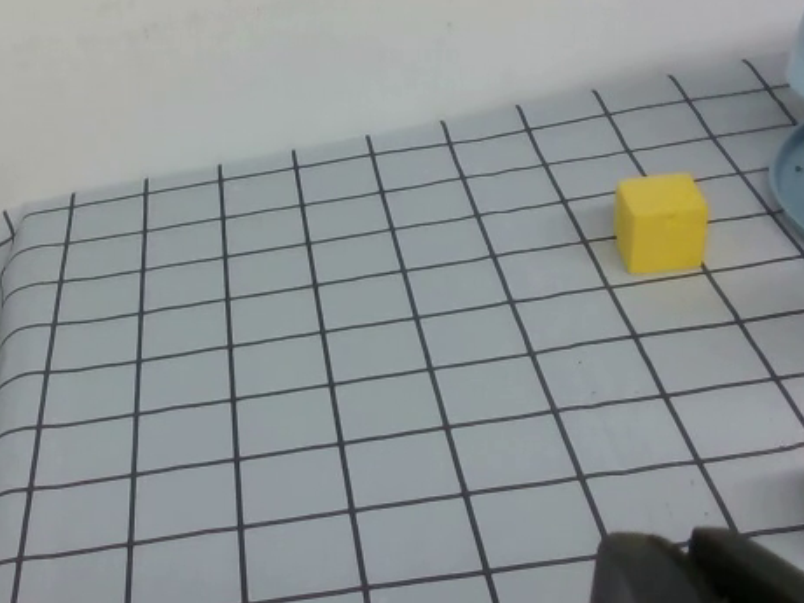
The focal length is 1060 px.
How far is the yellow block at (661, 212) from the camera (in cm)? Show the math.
Actual size: about 5.1 cm
Endpoints: (661, 175), (661, 271)
Apparent size = 271 - 175 = 96 px
Distance = focal length * actual size / apparent size = 1060 * 5.1 / 96 = 56.3 cm
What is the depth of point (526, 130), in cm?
71.0
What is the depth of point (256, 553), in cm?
47.0
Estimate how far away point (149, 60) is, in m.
0.69
